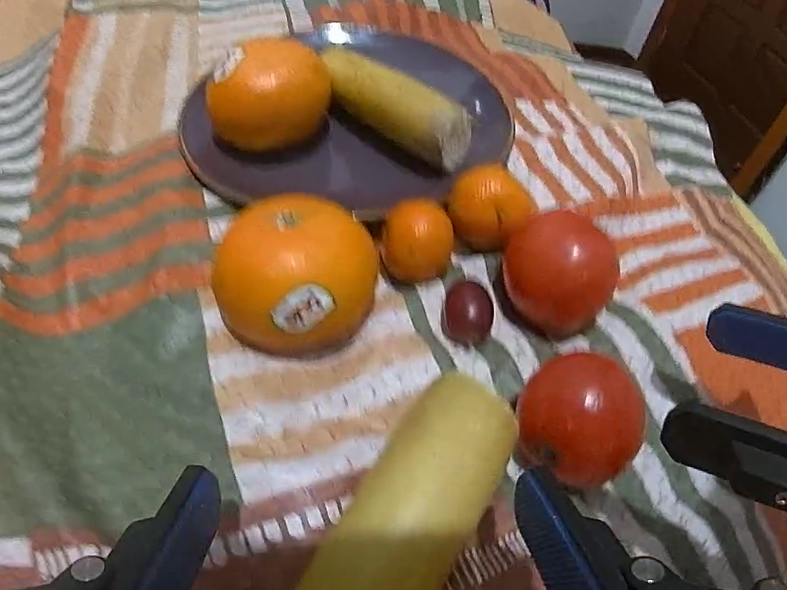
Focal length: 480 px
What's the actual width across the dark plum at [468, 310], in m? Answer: The width of the dark plum at [468, 310] is 0.021 meters.
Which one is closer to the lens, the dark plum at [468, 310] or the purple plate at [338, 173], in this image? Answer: Of the dark plum at [468, 310] and the purple plate at [338, 173], the lower depth value goes to the dark plum.
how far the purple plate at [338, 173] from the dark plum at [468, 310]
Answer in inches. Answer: The direct distance between the purple plate at [338, 173] and the dark plum at [468, 310] works out to 4.4 inches.
